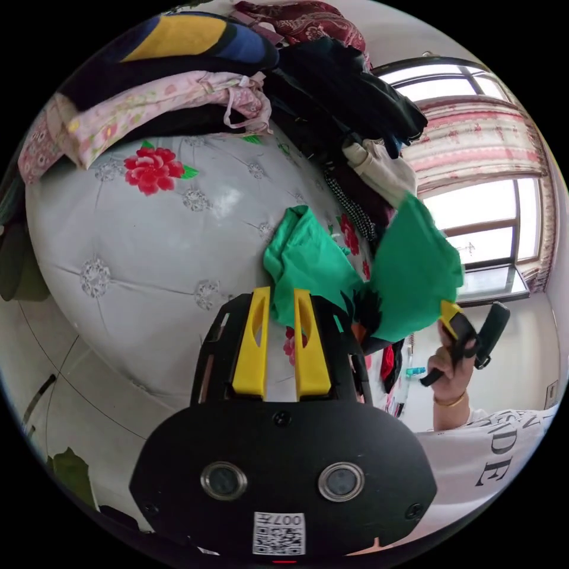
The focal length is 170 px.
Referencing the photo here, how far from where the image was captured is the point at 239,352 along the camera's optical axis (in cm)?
7.5

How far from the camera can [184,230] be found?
170 millimetres

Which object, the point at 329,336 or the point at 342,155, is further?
the point at 342,155

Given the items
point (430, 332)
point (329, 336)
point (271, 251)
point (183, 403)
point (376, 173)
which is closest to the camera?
point (329, 336)

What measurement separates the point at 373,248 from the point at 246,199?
616 millimetres

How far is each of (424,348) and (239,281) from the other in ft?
7.86

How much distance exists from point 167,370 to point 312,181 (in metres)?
0.51

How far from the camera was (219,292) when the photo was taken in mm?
196

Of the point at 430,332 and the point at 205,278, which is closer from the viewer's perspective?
the point at 205,278

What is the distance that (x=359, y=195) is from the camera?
448 millimetres

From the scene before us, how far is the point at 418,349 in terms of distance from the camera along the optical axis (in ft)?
5.44

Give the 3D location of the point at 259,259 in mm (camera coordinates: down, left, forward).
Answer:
(-46, 42, 245)

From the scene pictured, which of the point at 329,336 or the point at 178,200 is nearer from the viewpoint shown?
the point at 329,336

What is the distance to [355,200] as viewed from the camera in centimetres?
47.7

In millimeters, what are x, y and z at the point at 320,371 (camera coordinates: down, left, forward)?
(36, -15, 67)

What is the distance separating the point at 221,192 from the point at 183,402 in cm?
28.6

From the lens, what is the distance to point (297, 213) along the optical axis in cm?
30.5

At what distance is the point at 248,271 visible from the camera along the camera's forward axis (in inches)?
9.06

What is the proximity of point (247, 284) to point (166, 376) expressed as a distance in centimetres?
15.5

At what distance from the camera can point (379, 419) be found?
4.3 centimetres

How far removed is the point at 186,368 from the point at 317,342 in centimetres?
16.0

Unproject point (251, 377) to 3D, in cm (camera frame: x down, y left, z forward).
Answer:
(3.7, 1.5, 6.4)

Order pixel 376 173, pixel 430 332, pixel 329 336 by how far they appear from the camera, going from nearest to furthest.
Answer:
pixel 329 336 → pixel 376 173 → pixel 430 332
